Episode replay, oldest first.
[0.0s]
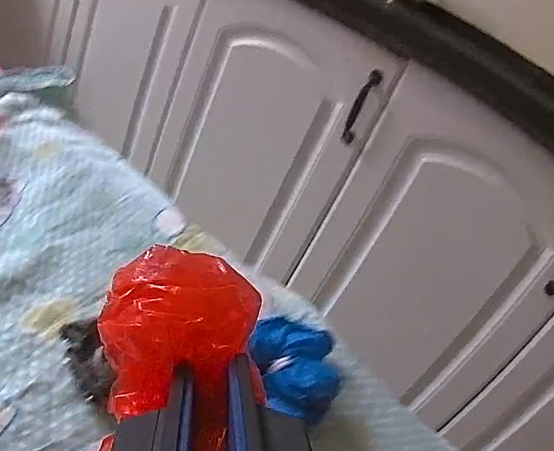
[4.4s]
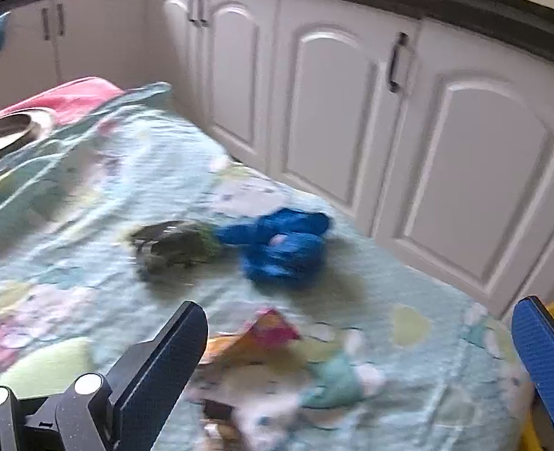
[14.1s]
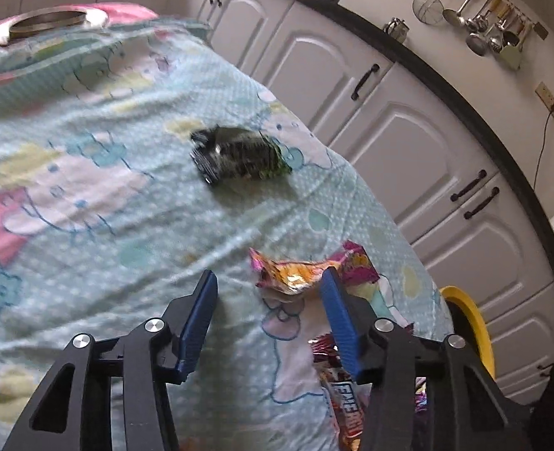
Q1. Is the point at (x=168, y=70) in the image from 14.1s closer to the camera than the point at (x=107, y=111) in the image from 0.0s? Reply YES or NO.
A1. YES

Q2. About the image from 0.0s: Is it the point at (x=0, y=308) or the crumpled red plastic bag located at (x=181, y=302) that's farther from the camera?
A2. the point at (x=0, y=308)

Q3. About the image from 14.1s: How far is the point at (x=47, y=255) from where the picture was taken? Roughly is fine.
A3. 0.08 m

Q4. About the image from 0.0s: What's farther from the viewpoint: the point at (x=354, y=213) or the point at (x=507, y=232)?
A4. the point at (x=354, y=213)

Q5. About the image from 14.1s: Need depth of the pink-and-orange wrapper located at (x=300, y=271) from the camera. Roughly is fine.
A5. 0.15 m

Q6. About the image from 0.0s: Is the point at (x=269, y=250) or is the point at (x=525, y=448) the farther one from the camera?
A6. the point at (x=269, y=250)

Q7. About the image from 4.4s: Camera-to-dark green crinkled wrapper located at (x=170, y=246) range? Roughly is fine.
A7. 0.28 m

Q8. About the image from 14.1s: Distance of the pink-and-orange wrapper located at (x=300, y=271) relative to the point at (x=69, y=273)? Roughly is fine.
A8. 0.12 m

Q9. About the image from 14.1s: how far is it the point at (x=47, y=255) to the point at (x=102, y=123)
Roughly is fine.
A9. 0.10 m

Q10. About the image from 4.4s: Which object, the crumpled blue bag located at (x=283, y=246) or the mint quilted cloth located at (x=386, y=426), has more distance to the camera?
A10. the crumpled blue bag

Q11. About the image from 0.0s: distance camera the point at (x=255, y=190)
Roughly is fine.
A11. 0.91 m

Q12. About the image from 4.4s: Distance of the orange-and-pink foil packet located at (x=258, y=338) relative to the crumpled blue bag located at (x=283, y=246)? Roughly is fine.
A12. 0.07 m

